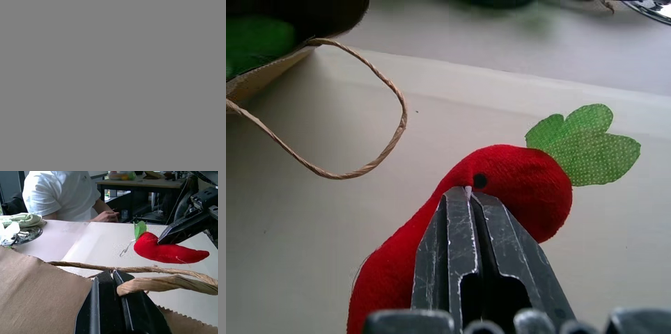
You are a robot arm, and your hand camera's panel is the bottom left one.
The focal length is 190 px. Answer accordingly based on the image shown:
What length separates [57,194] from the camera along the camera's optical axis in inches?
35.25

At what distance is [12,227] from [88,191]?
1.711 feet

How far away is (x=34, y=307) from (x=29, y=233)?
55.8 centimetres

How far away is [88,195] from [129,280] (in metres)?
0.962

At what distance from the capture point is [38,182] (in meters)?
0.846

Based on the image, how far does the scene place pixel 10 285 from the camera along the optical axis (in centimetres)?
11.2

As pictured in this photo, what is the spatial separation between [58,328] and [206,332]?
0.071 meters

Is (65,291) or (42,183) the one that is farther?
(42,183)

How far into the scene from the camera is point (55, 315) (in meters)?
0.099

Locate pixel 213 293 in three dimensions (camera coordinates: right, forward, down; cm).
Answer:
(4.8, 9.0, 1.9)

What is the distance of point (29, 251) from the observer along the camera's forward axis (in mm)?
525

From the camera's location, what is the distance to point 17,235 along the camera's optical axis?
0.579 meters

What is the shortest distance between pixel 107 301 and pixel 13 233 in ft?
1.884

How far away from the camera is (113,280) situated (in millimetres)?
87

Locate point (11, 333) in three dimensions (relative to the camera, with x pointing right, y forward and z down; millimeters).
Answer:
(-50, 94, 42)

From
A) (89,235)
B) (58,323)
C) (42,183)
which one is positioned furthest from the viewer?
(42,183)

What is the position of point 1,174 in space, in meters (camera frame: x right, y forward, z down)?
(-0.540, 0.967, -0.392)

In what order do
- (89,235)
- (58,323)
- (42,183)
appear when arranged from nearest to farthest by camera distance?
1. (58,323)
2. (89,235)
3. (42,183)

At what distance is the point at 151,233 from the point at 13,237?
45.0cm

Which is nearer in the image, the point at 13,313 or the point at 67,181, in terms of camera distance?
the point at 13,313

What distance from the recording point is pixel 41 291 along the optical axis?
109 mm

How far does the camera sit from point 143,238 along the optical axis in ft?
0.842

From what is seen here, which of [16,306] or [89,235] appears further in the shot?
[89,235]
